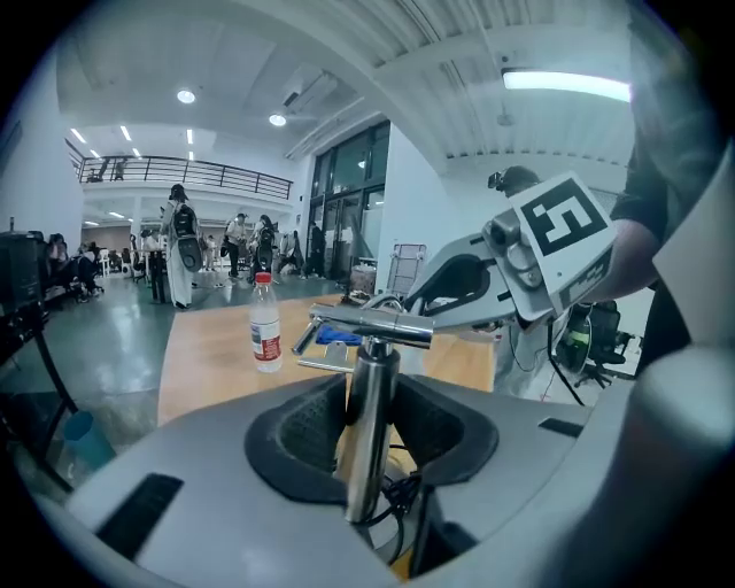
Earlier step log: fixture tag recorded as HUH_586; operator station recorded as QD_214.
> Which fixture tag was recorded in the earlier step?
HUH_586
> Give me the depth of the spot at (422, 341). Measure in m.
0.08 m
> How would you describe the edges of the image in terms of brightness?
Dark, with heavy vignetting.
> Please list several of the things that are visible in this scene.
The scene includes a plastic bottle, a wooden table, a shiny metal fixture, a black-and-white square marker, an office chair, a railing and several people.
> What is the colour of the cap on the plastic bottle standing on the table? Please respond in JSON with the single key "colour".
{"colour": "red"}
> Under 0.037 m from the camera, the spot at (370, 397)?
no
